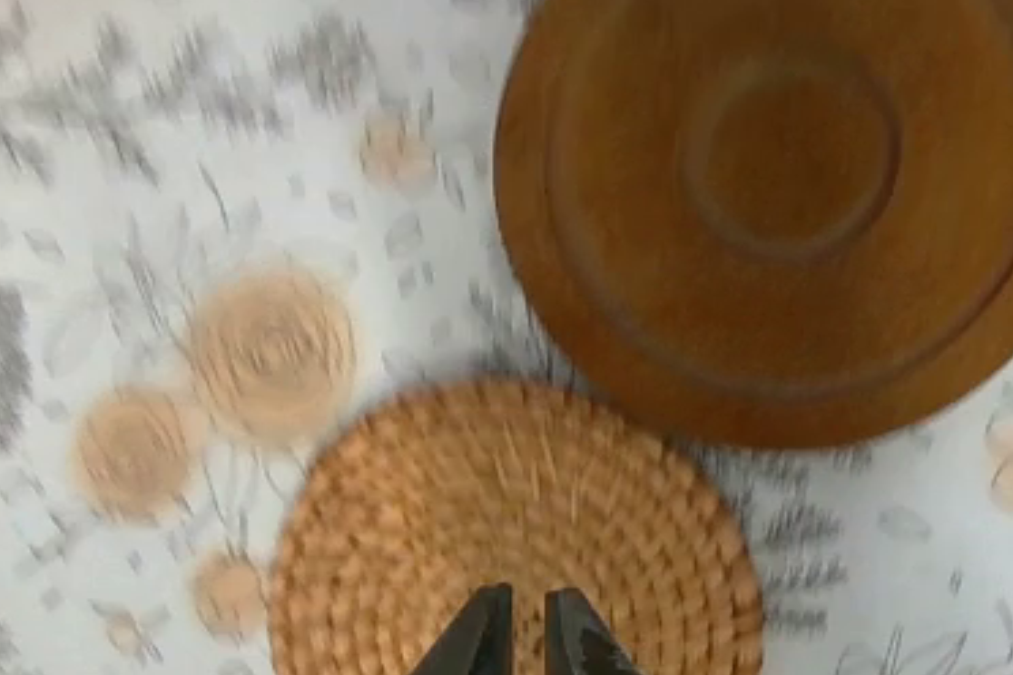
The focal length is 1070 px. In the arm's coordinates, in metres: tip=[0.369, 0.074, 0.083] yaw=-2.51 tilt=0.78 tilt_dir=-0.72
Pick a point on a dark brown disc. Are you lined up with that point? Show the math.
Dark brown disc: pixel (804, 107)
Where the gripper would land if lowered vertically: (604, 533)
Gap right in the picture ≈ 0.037 m
Gap up in the picture ≈ 0.082 m
Picture right, in the arm's axes = (cos(yaw), sin(yaw)) = (cos(-2.51), sin(-2.51)) = (-0.807, -0.590)
Picture up, in the arm's axes = (-sin(yaw), cos(yaw)) = (0.590, -0.807)
Move = gap right × picture right + gap up × picture up = 0.037 × (-0.807, -0.590) + 0.082 × (0.590, -0.807) = (0.019, -0.088) m
Target = tip + move = (0.369, 0.074) + (0.019, -0.088) = (0.388, -0.014) m
Distance to move = √(0.019² + (-0.088)²) = 0.090 m
Lined up (within 0.02 m)? 0.090 ≥ 0.02, so no
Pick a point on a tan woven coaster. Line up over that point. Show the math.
Tan woven coaster: pixel (472, 483)
Where the gripper would land if lowered vertically: (604, 533)
Gap right in the picture ≈ -0.027 m
Gap up in the picture ≈ 0.010 m
Picture right, in the arm's axes = (cos(yaw), sin(yaw)) = (cos(-2.51), sin(-2.51)) = (-0.807, -0.590)
Picture up, in the arm's axes = (-sin(yaw), cos(yaw)) = (0.590, -0.807)
Move = gap right × picture right + gap up × picture up = -0.027 × (-0.807, -0.590) + 0.010 × (0.590, -0.807) = (0.028, 0.008) m
Target = tip + move = (0.369, 0.074) + (0.028, 0.008) = (0.397, 0.082) m
Distance to move = √(0.028² + 0.008²) = 0.029 m
Lined up before the move (within 0.02 m)? 0.029 ≥ 0.02, so no
